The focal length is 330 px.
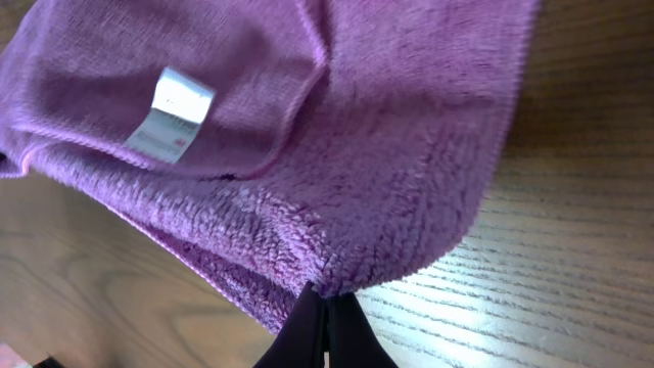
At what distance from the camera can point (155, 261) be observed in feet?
0.86

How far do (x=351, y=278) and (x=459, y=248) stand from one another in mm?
66

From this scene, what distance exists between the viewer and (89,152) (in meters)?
0.17

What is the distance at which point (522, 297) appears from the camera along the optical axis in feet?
0.41

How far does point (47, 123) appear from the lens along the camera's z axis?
0.17 m

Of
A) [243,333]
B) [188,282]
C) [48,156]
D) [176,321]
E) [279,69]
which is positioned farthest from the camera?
[176,321]

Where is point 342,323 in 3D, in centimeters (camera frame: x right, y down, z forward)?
(0.4, 2.9, 6.7)

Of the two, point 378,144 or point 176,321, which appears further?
point 176,321

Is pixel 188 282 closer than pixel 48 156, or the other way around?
pixel 48 156

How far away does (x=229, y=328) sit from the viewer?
228 mm

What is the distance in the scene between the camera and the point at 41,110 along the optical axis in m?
0.17

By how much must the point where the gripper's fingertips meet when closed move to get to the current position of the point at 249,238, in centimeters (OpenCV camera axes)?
(-2.7, -1.4, 2.6)

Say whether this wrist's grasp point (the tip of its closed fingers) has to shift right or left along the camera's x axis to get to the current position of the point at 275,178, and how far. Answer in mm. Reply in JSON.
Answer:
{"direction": "left", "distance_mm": 20}

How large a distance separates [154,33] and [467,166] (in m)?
0.17

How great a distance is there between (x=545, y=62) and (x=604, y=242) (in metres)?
0.06

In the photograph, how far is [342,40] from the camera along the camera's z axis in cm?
13.9

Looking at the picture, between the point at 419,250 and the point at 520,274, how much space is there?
0.167 ft

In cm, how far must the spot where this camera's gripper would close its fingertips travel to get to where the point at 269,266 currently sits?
2.9

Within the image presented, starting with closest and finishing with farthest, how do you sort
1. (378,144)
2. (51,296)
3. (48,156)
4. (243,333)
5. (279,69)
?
(378,144)
(279,69)
(48,156)
(243,333)
(51,296)

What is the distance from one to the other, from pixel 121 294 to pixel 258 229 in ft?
0.89

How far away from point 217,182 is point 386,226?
0.08 m

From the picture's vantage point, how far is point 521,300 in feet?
0.41

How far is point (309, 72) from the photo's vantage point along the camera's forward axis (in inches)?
5.80

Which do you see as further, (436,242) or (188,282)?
(188,282)

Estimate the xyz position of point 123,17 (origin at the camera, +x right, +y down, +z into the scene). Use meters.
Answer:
(-0.107, -0.088, 0.175)

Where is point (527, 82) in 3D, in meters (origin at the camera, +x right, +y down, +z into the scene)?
(0.068, -0.033, 0.109)

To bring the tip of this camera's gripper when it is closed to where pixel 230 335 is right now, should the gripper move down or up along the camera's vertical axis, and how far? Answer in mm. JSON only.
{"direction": "down", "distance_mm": 72}
